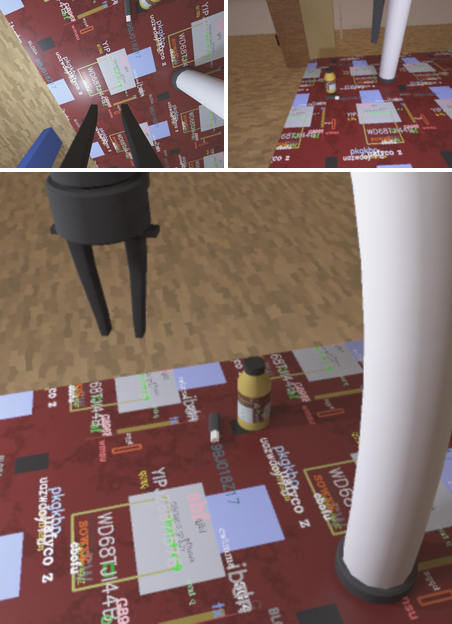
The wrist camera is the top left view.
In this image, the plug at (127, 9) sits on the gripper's right.
